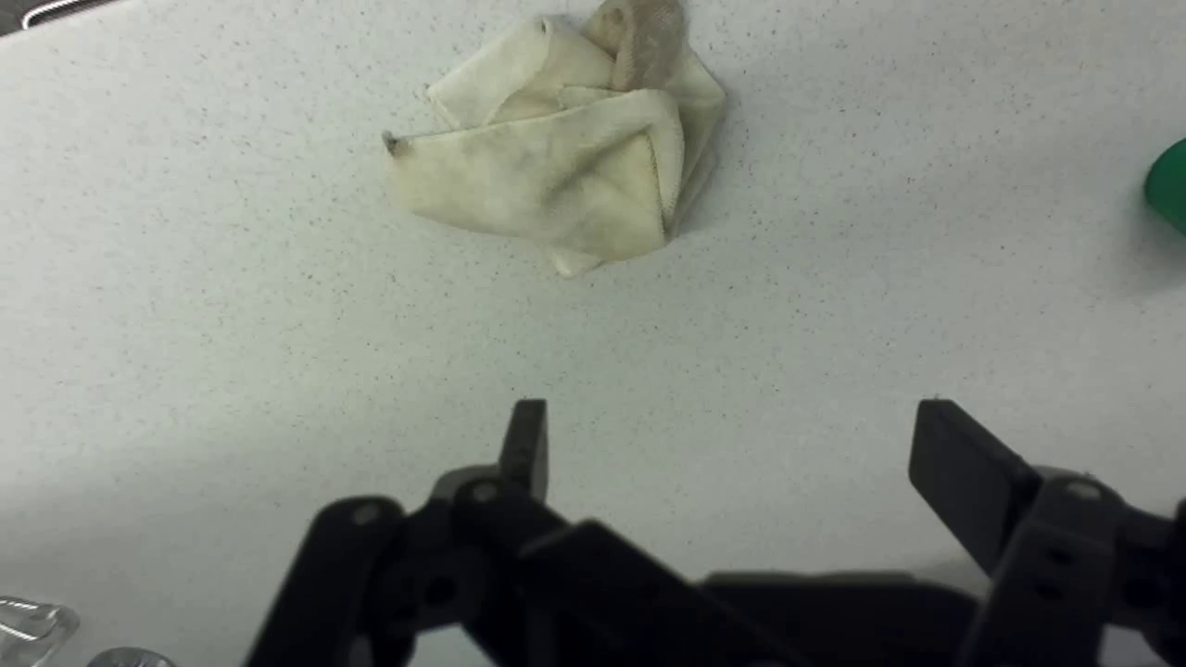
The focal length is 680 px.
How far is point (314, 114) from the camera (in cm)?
37.1
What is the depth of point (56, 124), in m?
0.36
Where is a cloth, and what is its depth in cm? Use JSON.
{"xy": [570, 163], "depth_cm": 39.4}
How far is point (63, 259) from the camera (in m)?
0.40
